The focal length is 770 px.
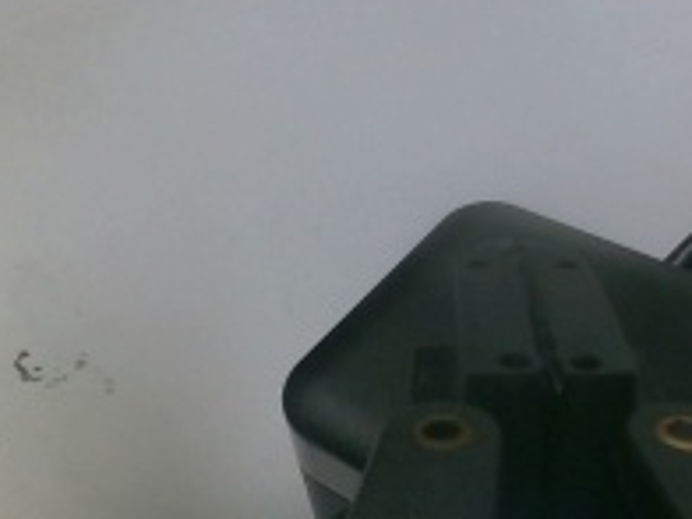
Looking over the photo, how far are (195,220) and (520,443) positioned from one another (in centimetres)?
17.8

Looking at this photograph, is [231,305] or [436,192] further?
[436,192]

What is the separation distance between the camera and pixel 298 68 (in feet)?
0.985

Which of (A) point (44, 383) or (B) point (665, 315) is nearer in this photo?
(B) point (665, 315)

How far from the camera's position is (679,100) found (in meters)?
0.256

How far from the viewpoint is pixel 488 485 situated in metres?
0.060

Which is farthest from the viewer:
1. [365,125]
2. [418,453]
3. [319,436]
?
[365,125]

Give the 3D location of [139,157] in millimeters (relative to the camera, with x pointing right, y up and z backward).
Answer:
(-67, 34, -267)

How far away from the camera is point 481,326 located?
0.085 metres

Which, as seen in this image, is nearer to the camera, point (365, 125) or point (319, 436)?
point (319, 436)

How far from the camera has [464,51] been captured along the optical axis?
29.8 cm

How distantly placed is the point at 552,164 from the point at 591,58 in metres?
0.070

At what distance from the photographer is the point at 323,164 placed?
253 mm

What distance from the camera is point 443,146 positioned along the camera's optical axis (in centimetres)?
25.2

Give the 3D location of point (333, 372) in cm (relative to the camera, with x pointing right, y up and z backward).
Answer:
(-0.1, -1.7, -11.4)

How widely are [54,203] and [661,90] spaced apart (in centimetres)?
20.7

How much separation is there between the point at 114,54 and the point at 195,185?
0.345ft

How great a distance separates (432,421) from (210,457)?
115mm

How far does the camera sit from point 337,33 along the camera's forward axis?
1.045 feet

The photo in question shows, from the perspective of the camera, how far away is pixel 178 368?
0.641ft

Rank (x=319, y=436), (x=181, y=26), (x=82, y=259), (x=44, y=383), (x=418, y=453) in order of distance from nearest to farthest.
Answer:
(x=418, y=453) < (x=319, y=436) < (x=44, y=383) < (x=82, y=259) < (x=181, y=26)

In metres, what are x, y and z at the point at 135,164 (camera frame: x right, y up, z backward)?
(-0.068, 0.031, -0.265)

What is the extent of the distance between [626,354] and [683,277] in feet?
0.175
